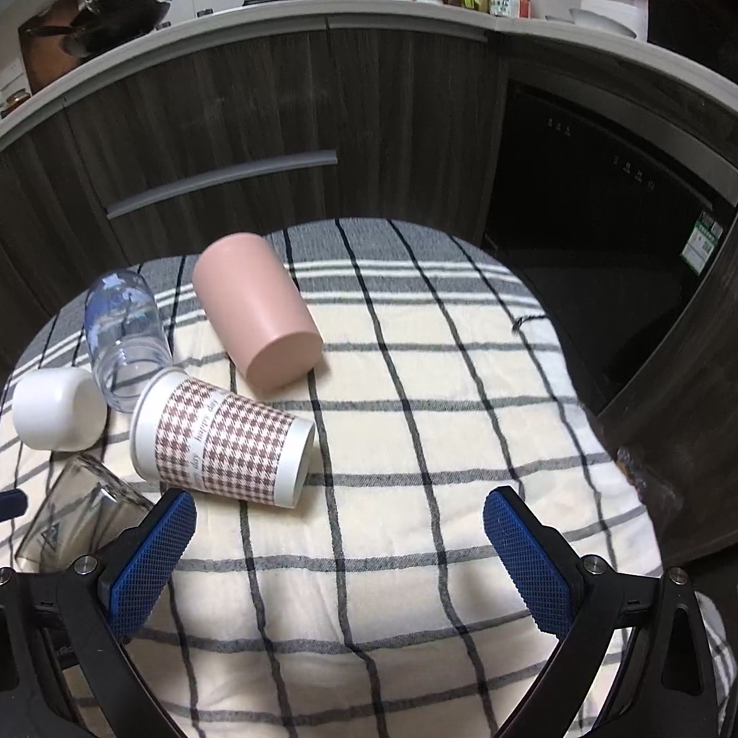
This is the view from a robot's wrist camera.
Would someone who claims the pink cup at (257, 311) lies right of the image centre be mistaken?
yes
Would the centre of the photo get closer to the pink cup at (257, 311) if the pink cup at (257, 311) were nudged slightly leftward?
no
